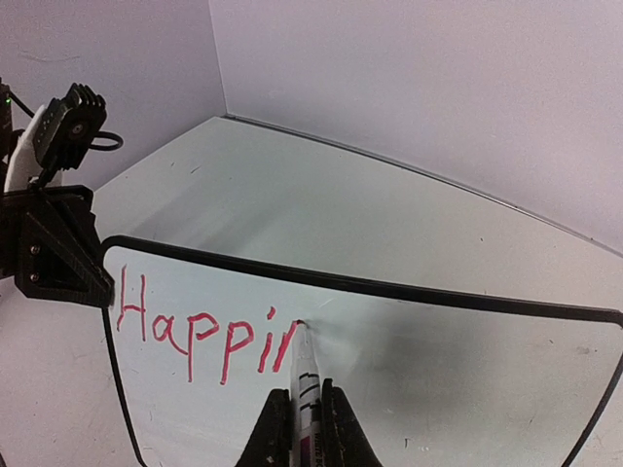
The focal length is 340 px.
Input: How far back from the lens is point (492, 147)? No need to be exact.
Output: 47 cm.
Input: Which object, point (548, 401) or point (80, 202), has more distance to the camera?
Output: Point (80, 202).
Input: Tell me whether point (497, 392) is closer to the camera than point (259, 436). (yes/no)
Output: No.
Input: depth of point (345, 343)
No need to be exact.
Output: 14 cm.
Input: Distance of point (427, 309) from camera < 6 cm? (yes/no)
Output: No.
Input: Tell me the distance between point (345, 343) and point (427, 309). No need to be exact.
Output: 4 cm.
